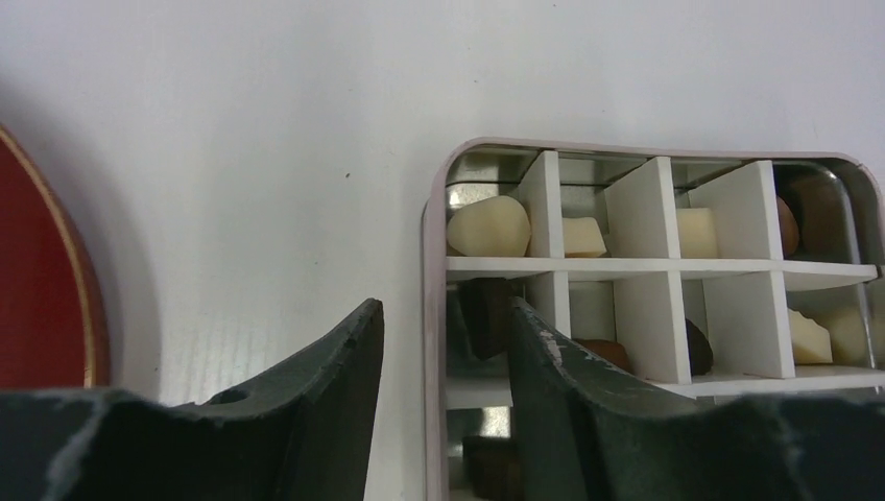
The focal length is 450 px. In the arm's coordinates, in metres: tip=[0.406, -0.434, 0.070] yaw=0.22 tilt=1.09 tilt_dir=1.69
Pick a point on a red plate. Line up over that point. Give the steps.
Red plate: pixel (53, 334)
Spot straight below the gripper: (442, 308)
Error right in the image ≈ -0.147 m
Error up in the image ≈ -0.006 m
Image right, in the arm's axes = (cos(yaw), sin(yaw)) = (cos(0.22), sin(0.22)) = (0.976, 0.218)
Image up, in the arm's axes = (-sin(yaw), cos(yaw)) = (-0.218, 0.976)
Move = error right · image right + error up · image up = -0.147 · (0.976, 0.218) + (-0.006) · (-0.218, 0.976) = (-0.142, -0.038) m
Goal = tip + move = (0.406, -0.434) + (-0.142, -0.038) = (0.264, -0.472) m
Length of the move = √((-0.142)² + (-0.038)²) = 0.147 m
Lined up already (within 0.02 m)? 0.147 ≥ 0.02, so no
